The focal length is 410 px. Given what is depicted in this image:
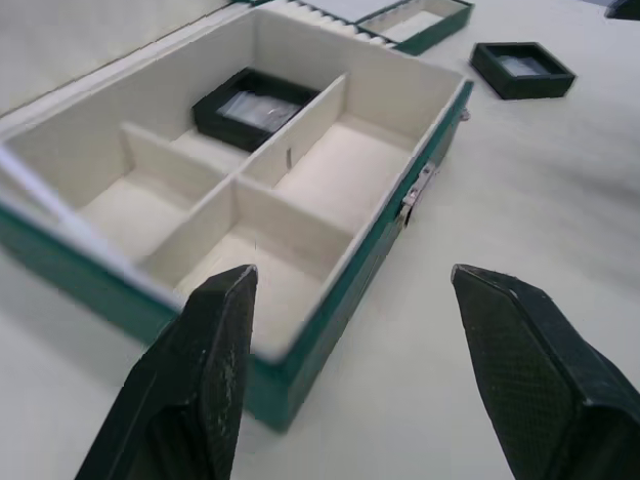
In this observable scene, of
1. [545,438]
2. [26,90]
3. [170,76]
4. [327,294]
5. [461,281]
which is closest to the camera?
[545,438]

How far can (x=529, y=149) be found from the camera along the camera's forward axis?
0.327 meters

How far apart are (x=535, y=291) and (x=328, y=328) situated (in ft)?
0.311

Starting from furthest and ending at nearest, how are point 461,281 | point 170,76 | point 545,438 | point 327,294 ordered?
point 170,76
point 327,294
point 461,281
point 545,438

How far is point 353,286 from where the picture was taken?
178mm

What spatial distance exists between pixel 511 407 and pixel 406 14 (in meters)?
0.480

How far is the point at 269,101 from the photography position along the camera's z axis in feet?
1.058

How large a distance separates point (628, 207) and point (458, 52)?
239 millimetres

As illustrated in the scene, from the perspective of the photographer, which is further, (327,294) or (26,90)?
(26,90)

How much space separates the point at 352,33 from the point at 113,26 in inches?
7.70

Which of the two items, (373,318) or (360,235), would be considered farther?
(373,318)

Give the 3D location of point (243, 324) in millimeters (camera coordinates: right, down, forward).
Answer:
(-16, 17, 84)

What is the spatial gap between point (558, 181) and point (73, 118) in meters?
0.329

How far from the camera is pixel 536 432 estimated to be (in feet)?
0.207

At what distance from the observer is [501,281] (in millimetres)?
79

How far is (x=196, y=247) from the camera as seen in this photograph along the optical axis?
216 mm

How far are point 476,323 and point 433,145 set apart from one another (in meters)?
0.162

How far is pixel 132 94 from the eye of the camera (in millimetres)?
244

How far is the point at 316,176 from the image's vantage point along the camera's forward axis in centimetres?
28.5

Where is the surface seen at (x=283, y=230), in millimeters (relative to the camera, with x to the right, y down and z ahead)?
(-21, -6, 232)

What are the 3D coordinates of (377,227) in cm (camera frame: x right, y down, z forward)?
(2.6, -0.6, 18.4)

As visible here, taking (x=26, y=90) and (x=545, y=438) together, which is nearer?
(x=545, y=438)

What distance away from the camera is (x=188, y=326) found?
0.223 ft
